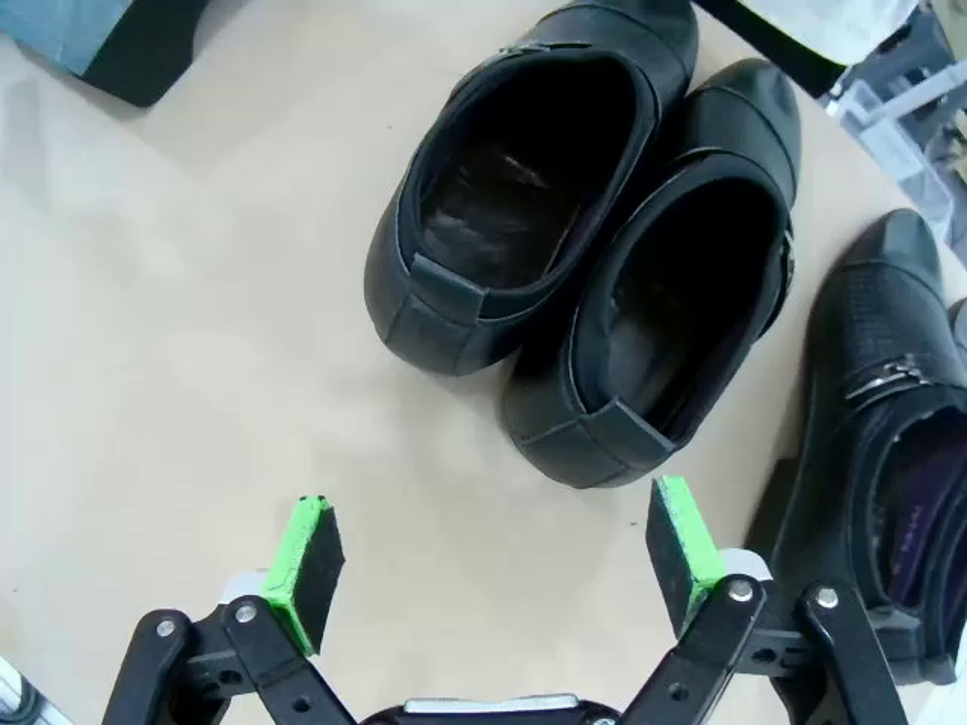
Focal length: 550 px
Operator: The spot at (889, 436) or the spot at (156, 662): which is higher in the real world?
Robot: the spot at (156, 662)
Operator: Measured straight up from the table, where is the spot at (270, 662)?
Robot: 163 millimetres
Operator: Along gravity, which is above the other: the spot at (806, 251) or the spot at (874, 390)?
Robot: the spot at (874, 390)
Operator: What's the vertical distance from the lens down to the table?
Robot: 248 millimetres
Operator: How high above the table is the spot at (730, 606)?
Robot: 168 millimetres
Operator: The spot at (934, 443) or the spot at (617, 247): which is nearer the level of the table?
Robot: the spot at (934, 443)
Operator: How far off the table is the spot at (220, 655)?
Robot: 157 millimetres
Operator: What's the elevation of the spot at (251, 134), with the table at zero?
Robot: 0 millimetres
